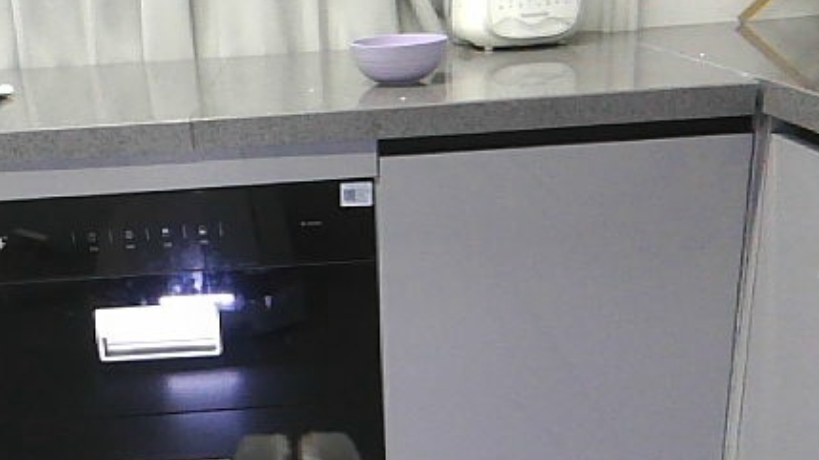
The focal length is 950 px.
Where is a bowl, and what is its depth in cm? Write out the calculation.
Position in the image: (388, 58)
Edge pixels: (356, 58), (441, 58)
Size in the image = 441 - 356 = 85 px
Actual size ≈ 11.4 cm
Distance = focal length × actual size / size in the image = 950 × 11.4 / 85 = 127.4 cm
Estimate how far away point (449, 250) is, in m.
1.229
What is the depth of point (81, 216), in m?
1.216
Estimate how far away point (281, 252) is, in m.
1.235
